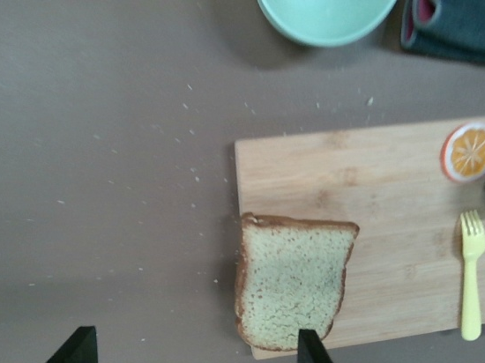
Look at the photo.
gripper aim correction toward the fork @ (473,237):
274 millimetres to the right / 12 millimetres up
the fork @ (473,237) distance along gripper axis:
187 millimetres
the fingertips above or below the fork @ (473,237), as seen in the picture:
below
